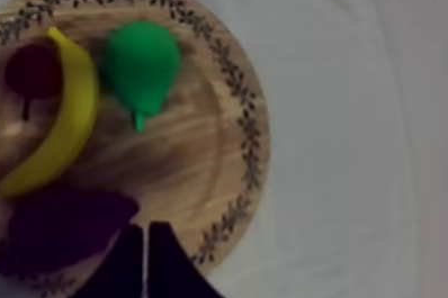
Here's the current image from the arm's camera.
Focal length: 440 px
How wide is the pear near (139,66) where the fingers would close on it (centimeters)? Width-wise, the pear near (139,66) comes in at 7.0 cm.
Camera-to-pear near (139,66) range (centimeters)? The photo places the pear near (139,66) at a depth of 35.5 cm.
